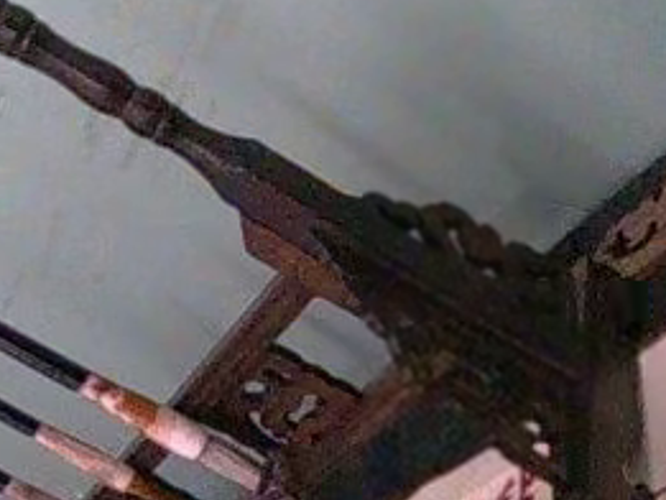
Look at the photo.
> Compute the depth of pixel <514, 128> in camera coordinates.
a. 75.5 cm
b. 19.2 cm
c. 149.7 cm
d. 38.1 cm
d
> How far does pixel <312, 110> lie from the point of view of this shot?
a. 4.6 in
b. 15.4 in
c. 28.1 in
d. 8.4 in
b
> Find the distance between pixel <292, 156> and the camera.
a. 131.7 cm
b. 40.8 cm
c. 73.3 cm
b
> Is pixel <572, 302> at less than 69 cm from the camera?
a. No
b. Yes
b
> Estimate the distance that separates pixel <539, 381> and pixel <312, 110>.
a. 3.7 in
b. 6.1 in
b
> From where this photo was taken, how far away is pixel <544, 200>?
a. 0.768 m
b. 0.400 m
b
